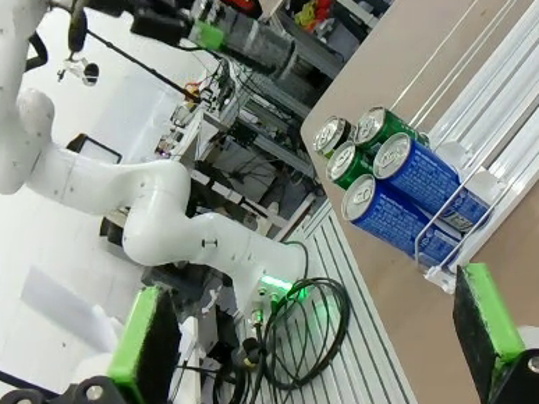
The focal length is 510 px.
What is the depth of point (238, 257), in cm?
101.3
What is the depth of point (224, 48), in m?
0.569
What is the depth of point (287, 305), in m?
1.035
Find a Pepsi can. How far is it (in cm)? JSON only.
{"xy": [408, 167], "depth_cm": 47.0}
